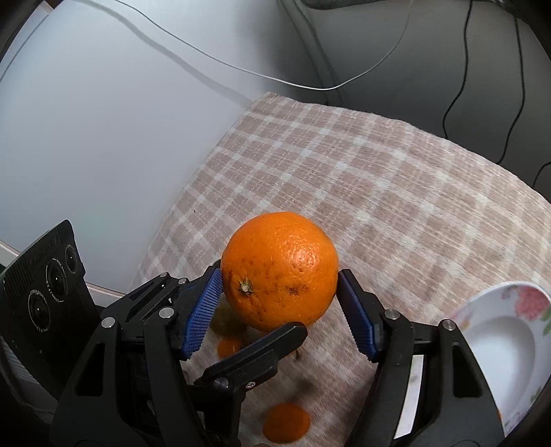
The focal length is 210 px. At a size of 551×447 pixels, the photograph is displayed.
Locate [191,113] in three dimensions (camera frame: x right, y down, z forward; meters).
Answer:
(-0.129, -0.157, 0.274)

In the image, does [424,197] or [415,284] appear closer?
[415,284]

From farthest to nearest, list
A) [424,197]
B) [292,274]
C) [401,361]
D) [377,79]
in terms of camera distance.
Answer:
[377,79] → [424,197] → [292,274] → [401,361]

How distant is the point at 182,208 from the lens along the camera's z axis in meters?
0.29

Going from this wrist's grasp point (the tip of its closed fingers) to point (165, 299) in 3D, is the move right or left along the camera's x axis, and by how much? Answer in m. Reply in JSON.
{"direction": "left", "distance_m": 0.078}

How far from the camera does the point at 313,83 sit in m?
0.40

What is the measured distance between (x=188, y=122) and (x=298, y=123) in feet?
0.54

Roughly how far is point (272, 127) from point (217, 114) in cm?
9.9

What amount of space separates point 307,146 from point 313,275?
181 mm

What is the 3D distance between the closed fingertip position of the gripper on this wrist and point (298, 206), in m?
0.10

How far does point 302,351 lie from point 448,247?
14.8 centimetres

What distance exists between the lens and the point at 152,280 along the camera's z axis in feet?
0.48

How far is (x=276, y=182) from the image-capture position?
235mm

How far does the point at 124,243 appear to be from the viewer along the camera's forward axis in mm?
286

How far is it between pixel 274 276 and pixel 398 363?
0.07 m

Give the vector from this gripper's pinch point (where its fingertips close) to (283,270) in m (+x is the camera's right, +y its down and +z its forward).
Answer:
(0.002, -0.012, -0.033)

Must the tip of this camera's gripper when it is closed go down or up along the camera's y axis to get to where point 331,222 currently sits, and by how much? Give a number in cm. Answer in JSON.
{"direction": "up", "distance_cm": 3.2}

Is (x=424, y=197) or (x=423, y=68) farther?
(x=423, y=68)

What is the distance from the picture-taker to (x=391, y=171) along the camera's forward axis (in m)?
0.18

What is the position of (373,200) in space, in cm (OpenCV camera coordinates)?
(8.7, -1.5, 17.7)

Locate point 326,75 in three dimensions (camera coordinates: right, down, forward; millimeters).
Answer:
(107, -308, 374)

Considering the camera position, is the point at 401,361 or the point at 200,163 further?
the point at 200,163

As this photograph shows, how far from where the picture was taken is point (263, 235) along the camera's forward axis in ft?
0.35

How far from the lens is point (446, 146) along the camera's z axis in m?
0.16

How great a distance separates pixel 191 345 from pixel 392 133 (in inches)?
9.70

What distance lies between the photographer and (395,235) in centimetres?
15.7

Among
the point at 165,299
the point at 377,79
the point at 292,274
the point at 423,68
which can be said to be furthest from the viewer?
the point at 377,79
